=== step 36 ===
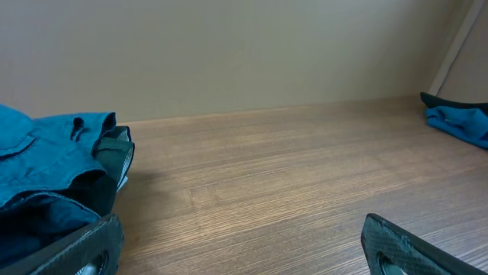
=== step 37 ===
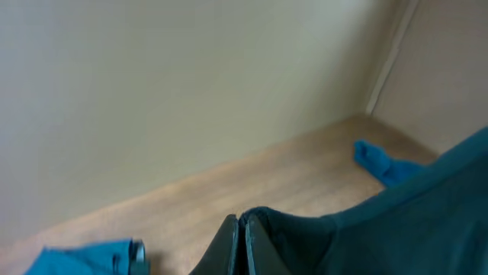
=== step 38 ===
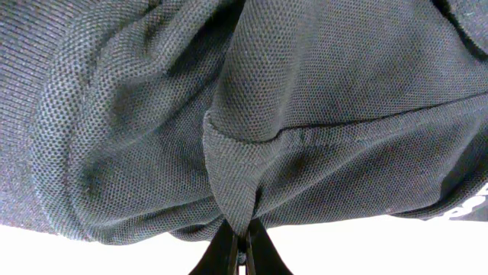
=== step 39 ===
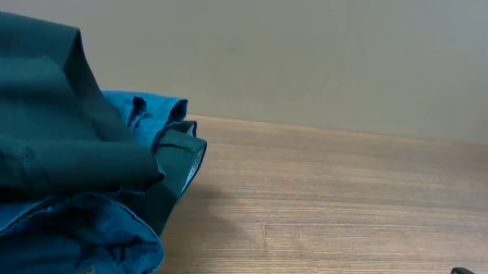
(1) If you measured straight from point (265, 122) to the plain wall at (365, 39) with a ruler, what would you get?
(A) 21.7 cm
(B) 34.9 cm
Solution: (A)
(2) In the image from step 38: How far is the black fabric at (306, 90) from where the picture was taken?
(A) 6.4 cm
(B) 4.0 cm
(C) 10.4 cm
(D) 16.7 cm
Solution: (C)
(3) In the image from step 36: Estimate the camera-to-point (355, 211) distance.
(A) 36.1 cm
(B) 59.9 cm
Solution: (A)
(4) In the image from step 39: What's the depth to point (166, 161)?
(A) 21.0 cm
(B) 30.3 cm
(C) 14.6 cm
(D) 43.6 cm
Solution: (B)
